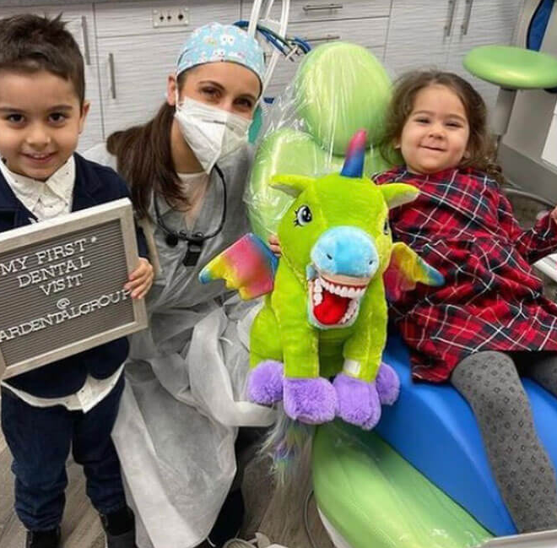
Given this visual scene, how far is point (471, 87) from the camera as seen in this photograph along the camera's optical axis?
1.54 metres

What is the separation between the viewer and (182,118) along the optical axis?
53.1 inches

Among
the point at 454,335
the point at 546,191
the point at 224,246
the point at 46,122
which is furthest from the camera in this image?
the point at 546,191

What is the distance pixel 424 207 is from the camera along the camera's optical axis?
4.73 feet

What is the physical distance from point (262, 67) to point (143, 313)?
0.55 meters

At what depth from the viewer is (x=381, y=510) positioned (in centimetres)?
118

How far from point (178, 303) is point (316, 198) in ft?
1.78

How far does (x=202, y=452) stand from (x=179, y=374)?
17cm

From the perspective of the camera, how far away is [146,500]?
1.44 m

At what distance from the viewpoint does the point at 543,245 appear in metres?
1.47

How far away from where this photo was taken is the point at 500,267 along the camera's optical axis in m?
1.37

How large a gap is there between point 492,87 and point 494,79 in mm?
953

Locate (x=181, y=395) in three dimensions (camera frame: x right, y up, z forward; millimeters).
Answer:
(-211, -263, 1513)

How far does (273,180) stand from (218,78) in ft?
0.92

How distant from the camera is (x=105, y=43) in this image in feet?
8.22

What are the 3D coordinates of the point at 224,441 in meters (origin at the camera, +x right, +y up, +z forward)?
(-0.11, -0.36, 1.49)

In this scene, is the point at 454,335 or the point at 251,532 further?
the point at 251,532

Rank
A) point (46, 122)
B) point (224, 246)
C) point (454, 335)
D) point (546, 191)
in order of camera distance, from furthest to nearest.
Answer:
point (546, 191) → point (224, 246) → point (454, 335) → point (46, 122)

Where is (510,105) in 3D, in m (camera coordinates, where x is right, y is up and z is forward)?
(1.02, 0.74, 3.03)

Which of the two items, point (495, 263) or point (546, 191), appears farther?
point (546, 191)

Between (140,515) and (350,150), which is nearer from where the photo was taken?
(350,150)

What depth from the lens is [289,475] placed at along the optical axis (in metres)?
1.42

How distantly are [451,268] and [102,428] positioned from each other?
76 cm
